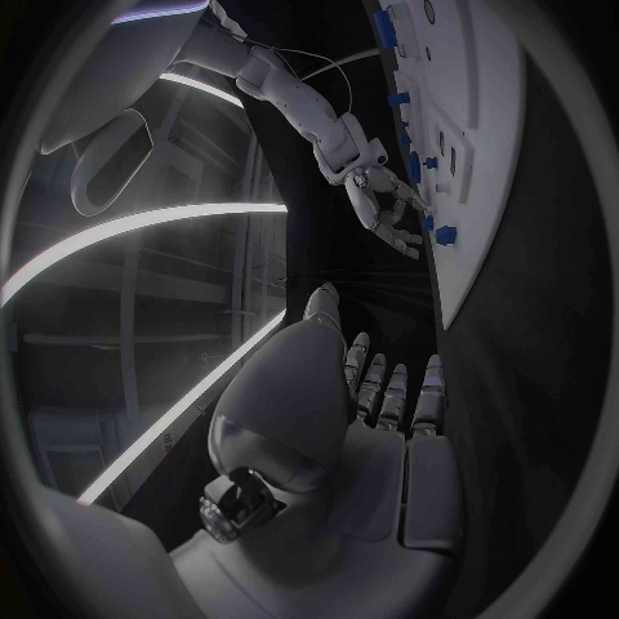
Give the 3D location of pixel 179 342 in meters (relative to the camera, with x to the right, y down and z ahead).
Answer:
(-1.568, 0.301, 1.734)

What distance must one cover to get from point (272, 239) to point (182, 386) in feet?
7.346

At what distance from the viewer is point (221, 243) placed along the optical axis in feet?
7.380

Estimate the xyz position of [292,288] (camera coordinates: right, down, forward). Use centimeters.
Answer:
(-18.7, -16.2, 158.9)

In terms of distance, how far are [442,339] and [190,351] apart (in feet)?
7.777

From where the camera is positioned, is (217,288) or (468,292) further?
(217,288)

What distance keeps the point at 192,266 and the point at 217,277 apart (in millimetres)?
373

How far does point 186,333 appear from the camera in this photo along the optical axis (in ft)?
5.899

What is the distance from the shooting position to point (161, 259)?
5.075ft

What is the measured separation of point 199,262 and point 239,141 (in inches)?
78.18

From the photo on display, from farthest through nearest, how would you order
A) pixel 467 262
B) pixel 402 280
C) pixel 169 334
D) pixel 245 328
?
pixel 245 328
pixel 169 334
pixel 402 280
pixel 467 262

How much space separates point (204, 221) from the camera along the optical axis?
199.4cm

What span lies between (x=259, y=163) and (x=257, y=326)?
2360 mm

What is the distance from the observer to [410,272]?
1118 millimetres

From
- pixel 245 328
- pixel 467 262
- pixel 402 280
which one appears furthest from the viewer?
pixel 245 328

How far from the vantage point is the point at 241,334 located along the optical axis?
2.270 metres

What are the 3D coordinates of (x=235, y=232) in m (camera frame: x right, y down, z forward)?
(-1.181, -0.951, 2.458)

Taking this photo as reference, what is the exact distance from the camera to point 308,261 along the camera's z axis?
1.529 metres

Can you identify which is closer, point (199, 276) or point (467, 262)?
point (467, 262)

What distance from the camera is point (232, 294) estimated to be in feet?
7.446

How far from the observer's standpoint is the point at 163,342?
5.103ft

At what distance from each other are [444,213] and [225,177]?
10.075 feet

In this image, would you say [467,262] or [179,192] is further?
[179,192]
